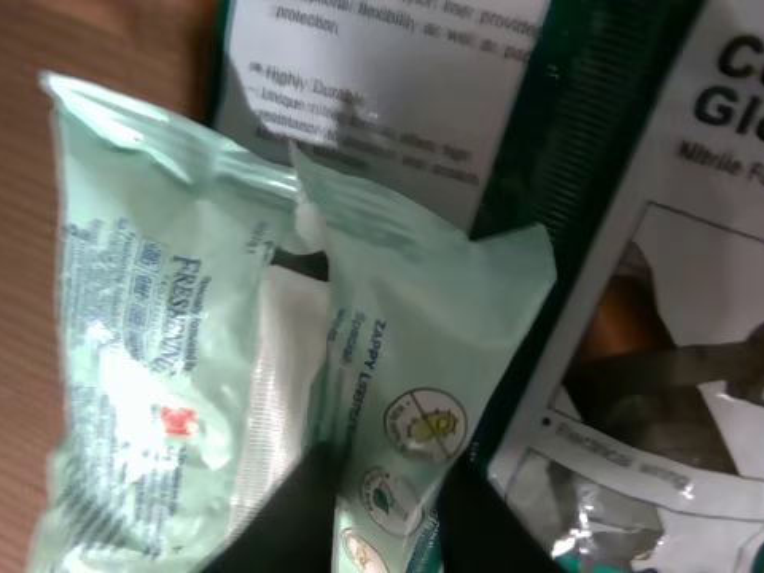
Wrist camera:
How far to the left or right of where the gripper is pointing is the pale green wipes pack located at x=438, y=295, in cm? right by 1.0 cm
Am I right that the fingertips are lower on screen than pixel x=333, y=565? no
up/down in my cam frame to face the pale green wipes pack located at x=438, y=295 up
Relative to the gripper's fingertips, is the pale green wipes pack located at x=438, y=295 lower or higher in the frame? higher
